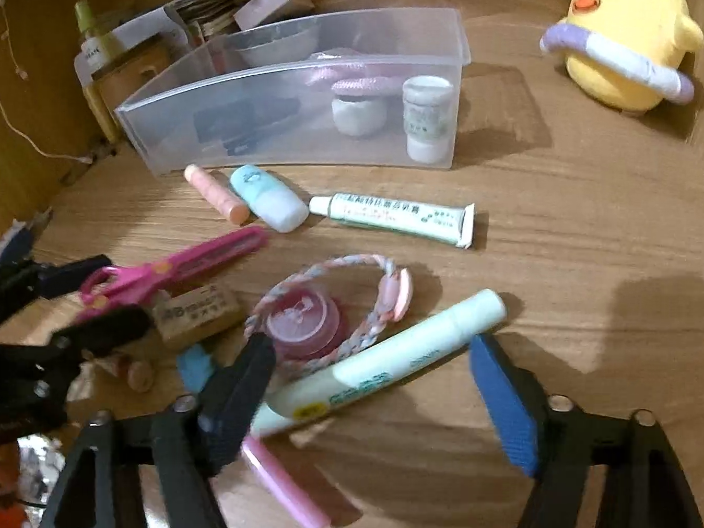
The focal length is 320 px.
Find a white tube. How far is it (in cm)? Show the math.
Location: (430, 340)
Opposite edges: (368, 348), (386, 385)
Size in the image = √((386 - 368)² + (385 - 348)²) = 41 px
Real size ≈ 1.5 cm
Distance = focal length × real size / size in the image = 320 × 1.5 / 41 = 11.7 cm
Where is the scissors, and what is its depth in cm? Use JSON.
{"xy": [110, 288], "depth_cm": 12.1}
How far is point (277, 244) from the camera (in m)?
0.17
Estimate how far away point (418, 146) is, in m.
0.18
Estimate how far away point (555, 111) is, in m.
0.23
